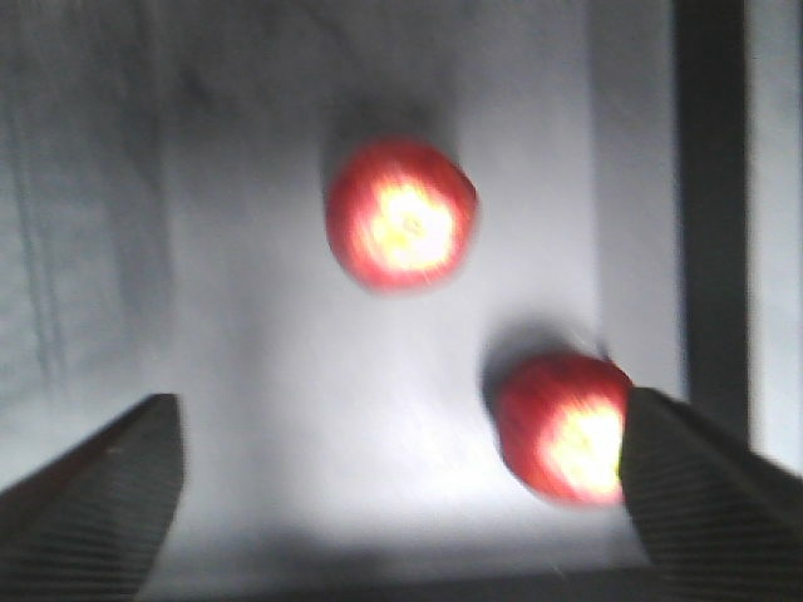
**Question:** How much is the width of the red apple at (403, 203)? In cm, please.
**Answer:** approximately 6.6 centimetres

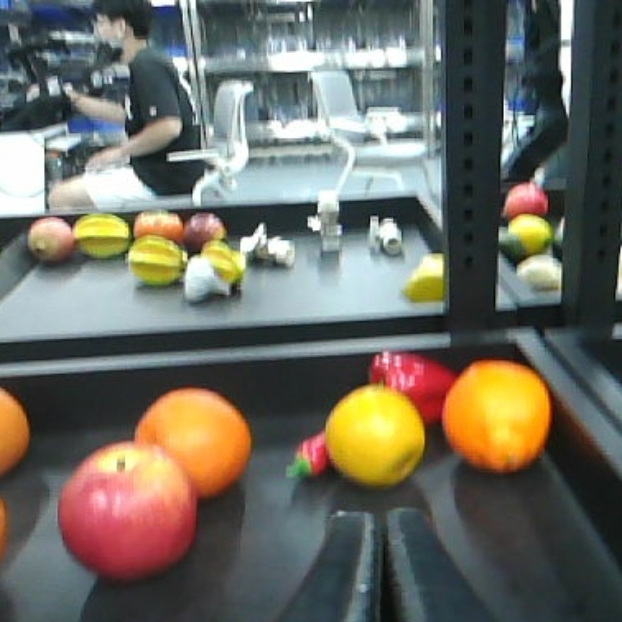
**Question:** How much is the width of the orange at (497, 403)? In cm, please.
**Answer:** approximately 9.3 centimetres

